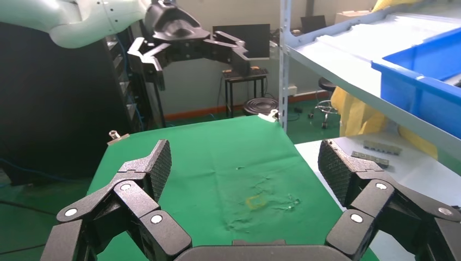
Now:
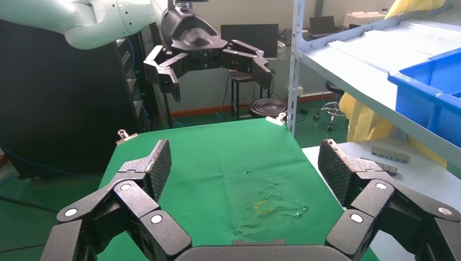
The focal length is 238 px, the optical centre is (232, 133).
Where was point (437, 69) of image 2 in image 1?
[419, 55]
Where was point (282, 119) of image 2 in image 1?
[275, 116]
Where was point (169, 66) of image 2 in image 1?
[153, 56]
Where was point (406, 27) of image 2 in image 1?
[392, 20]
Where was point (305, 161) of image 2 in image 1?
[297, 156]
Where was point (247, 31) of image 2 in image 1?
[239, 31]
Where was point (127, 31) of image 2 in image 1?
[113, 28]
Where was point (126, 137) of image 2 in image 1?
[118, 138]
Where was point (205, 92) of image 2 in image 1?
[199, 93]
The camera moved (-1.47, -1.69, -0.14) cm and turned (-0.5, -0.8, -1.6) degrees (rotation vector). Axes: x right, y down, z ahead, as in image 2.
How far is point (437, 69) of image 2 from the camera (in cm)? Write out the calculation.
In image 1: (419, 55)
Lens distortion: small
Without the rotation = (419, 55) rotated by (0.5, 0.8, 1.6) degrees = (427, 57)
Shift in y = 57 - 69 = -12 px
Pixels from centre = 57 - 133 = -76 px
Depth = (focal length * move down - pixels from centre * move ahead) / shift = (238 * (-1.69) - (-76) * (-0.14)) / (-12) = (-402.22 - 10.64) / (-12) = -412.86 / (-12) = 34.4 cm
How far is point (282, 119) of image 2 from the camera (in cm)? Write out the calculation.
In image 1: (275, 116)
Lens distortion: small
Without the rotation = (275, 116) rotated by (0.5, 0.8, 1.6) degrees = (279, 115)
Shift in y = 115 - 119 = -4 px, too small to triangulate
Depth by eye: about 87.4 cm
